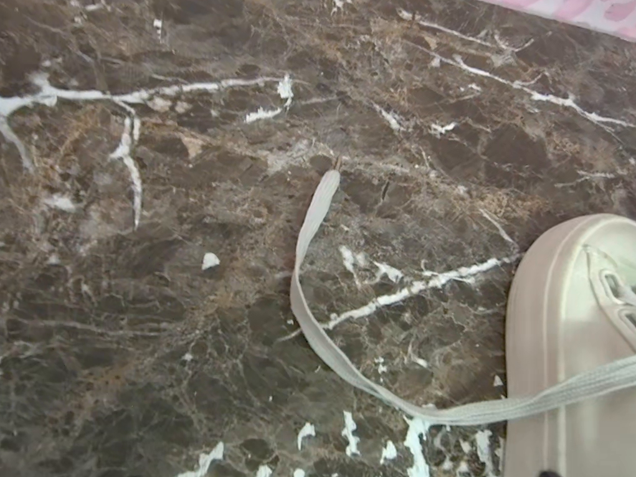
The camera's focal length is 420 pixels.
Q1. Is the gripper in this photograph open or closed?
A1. No gripper is clearly visible

Q2. Is the shoe at pixel <597, 367> farther from the camera than pixel <465, 399>, or is it the other way around?
A2. pixel <465, 399>

Q3. What's the depth to pixel <464, 43> (centimeters)? No need to be exact.
A3. 41 centimeters

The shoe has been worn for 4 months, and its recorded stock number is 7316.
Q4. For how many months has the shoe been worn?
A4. The shoe has been worn for 4 months.

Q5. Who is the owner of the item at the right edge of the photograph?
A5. The photograph does not show who owns that item.

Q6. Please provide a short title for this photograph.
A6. Untied Shoelace on a Marbled Surface

